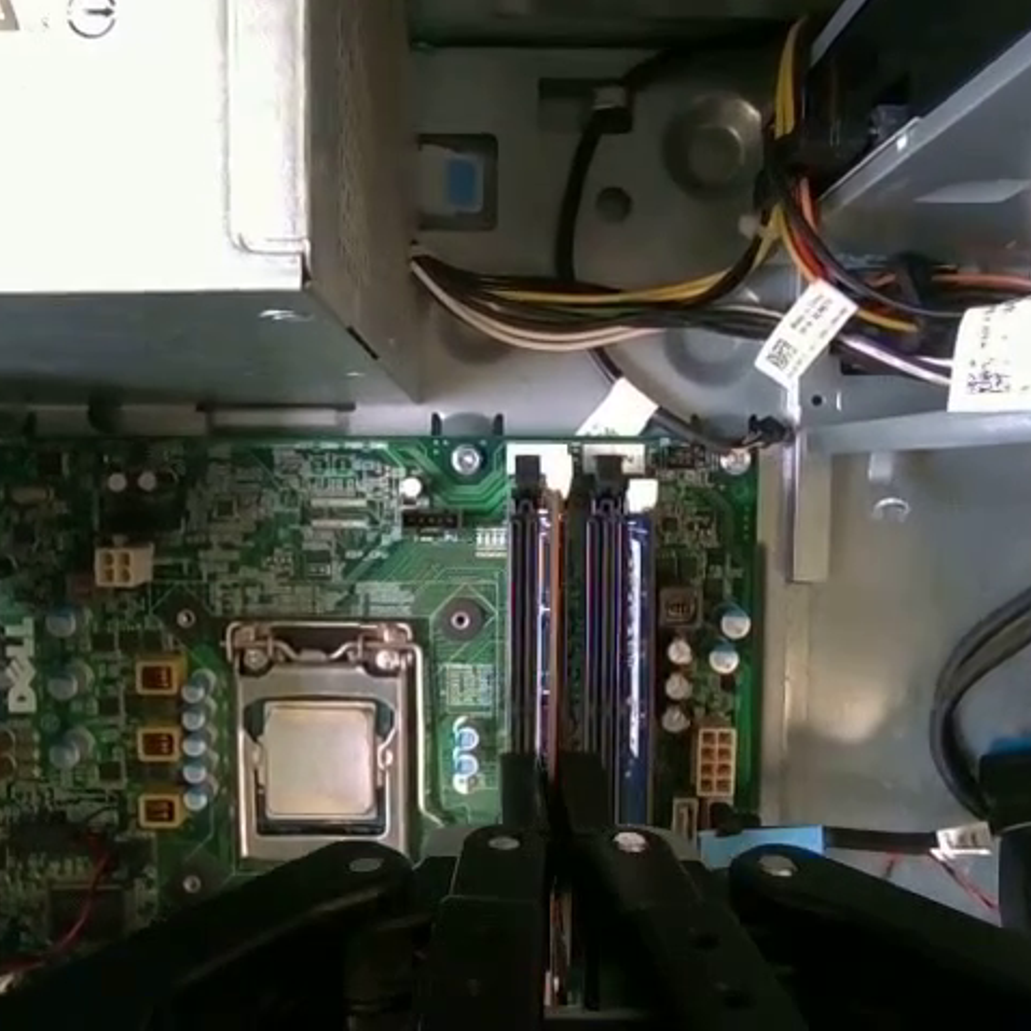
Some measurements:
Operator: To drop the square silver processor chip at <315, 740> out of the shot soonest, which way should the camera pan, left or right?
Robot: Right.
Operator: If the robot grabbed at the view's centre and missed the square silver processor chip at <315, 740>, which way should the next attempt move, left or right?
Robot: Left.
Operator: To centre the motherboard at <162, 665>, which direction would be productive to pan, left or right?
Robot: Left.
